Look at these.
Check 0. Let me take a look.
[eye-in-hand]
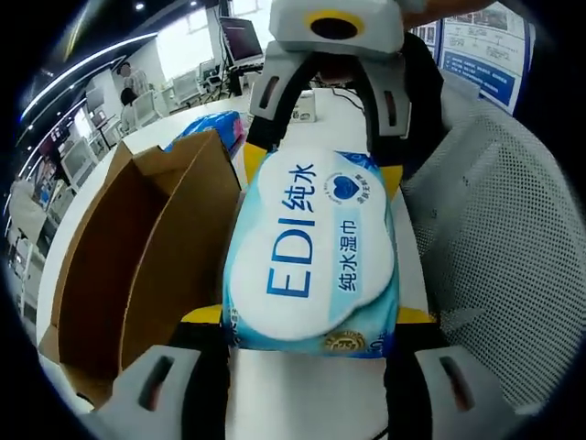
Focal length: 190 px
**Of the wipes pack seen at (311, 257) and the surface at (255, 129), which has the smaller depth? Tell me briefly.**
The wipes pack seen at (311, 257) sits closer.

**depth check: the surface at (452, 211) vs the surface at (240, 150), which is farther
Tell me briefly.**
The surface at (240, 150) is deeper.

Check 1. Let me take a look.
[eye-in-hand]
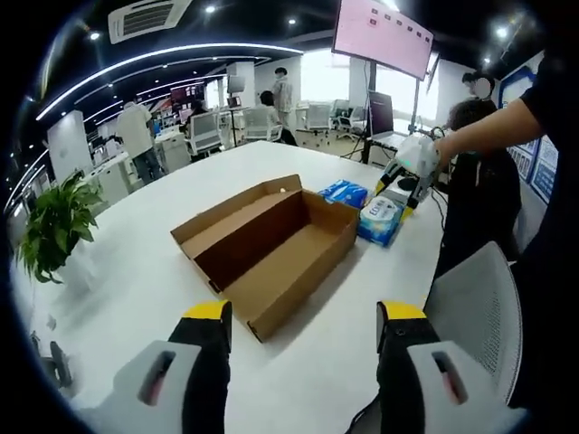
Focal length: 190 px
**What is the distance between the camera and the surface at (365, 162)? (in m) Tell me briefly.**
Looks like 0.992 m.

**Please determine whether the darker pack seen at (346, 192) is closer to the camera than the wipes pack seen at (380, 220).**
no

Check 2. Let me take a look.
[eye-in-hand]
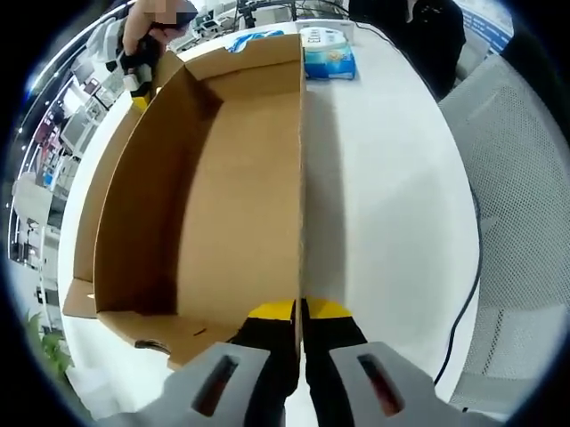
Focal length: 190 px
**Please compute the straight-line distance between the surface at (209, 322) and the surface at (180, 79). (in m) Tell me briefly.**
Approximately 0.273 m.

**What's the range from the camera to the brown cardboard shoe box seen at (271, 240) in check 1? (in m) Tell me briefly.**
Its depth is about 0.413 m.

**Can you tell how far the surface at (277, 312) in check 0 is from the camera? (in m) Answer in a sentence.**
The camera is 0.071 m from the surface at (277, 312) in check 0.

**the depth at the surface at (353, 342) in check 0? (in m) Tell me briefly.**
About 0.070 m.

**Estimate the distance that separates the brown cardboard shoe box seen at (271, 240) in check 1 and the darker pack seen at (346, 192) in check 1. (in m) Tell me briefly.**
It comes to 0.233 m.

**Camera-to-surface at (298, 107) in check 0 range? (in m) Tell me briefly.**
0.326 m or so.

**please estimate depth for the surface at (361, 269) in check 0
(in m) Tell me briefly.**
Around 0.079 m.

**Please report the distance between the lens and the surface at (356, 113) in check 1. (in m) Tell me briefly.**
It's roughly 3.747 m from the lens.

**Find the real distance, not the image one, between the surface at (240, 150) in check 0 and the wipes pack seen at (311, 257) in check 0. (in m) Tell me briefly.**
It's about 0.272 m.

